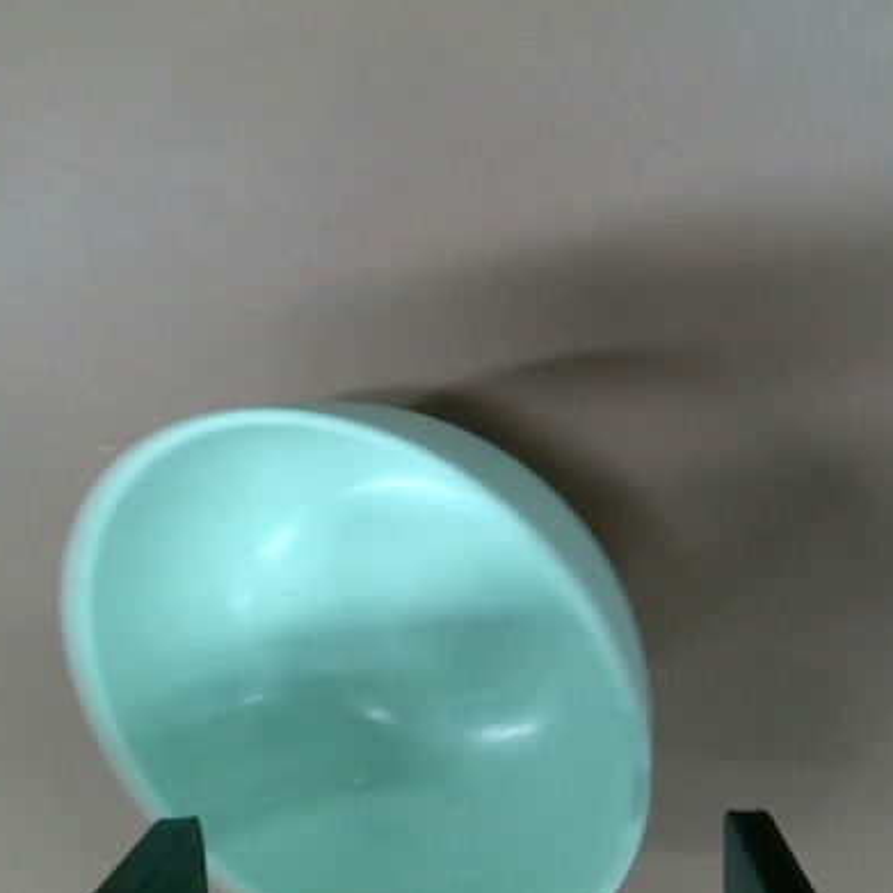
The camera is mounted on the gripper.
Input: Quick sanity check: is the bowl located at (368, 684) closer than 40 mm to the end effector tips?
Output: no
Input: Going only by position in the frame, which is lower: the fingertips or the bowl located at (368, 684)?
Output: the fingertips
